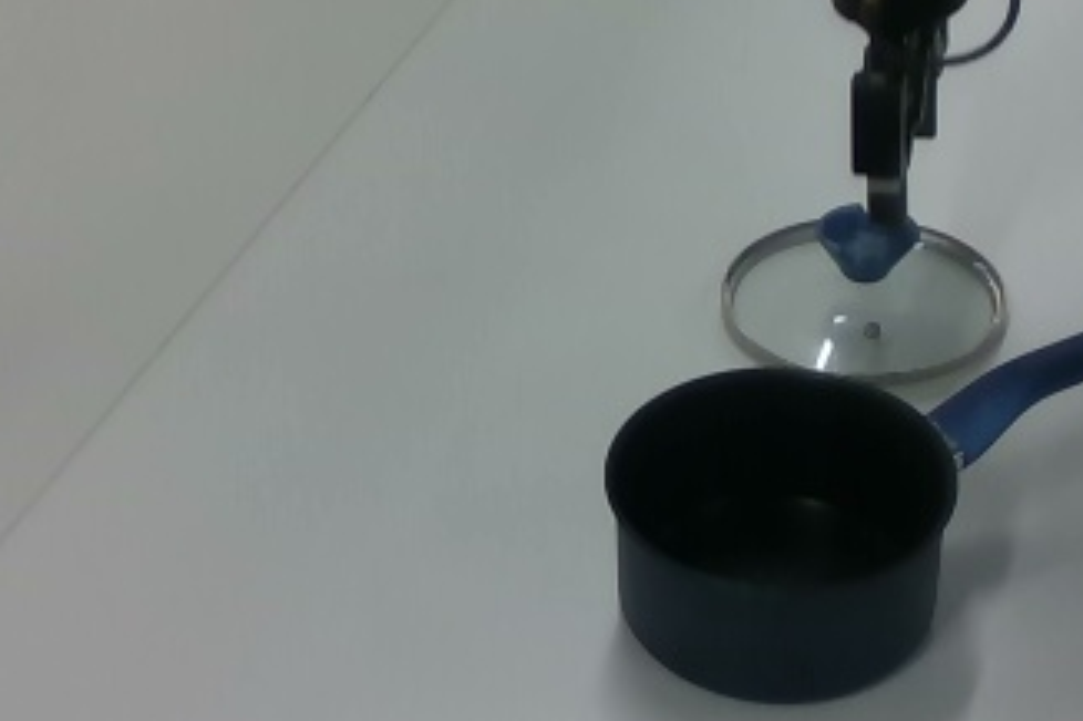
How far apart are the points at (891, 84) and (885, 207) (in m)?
0.087
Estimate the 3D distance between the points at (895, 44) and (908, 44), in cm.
0.9
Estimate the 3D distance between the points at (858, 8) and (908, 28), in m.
0.029
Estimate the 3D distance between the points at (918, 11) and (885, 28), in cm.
1.9
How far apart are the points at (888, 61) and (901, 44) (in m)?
0.012
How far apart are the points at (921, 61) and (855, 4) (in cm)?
5.3
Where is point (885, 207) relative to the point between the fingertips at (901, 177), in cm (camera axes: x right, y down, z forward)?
-1.9, 2.1, -4.8
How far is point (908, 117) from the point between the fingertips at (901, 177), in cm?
7.7
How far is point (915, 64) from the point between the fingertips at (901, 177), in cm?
9.0
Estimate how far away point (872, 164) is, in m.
1.097
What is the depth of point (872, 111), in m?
1.080
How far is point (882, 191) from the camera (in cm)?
112.2
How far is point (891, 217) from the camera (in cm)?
113.1
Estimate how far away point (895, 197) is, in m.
1.122
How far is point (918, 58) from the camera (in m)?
1.108
